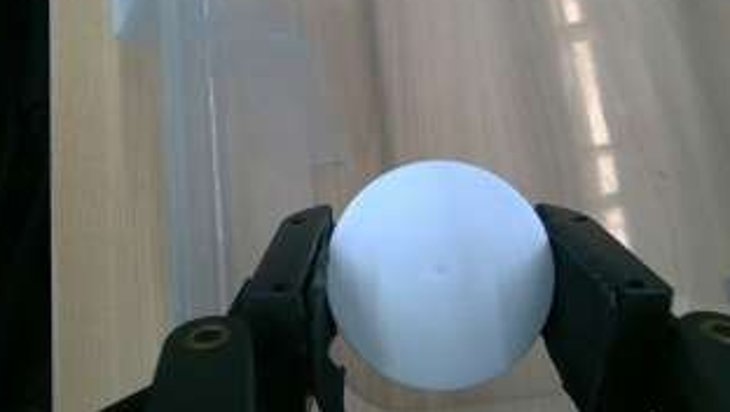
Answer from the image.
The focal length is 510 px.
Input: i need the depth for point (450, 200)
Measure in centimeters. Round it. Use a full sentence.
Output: The z-distance from the camera to point (450, 200) is 9cm.
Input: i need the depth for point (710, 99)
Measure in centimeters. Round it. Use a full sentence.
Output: The z-distance from the camera to point (710, 99) is 18cm.
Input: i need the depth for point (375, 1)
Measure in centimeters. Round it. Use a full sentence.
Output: The z-distance from the camera to point (375, 1) is 20cm.
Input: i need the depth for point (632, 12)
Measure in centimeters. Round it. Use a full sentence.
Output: The z-distance from the camera to point (632, 12) is 19cm.
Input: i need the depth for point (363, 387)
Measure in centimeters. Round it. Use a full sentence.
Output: The z-distance from the camera to point (363, 387) is 18cm.
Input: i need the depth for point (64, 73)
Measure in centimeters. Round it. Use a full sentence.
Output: The z-distance from the camera to point (64, 73) is 20cm.
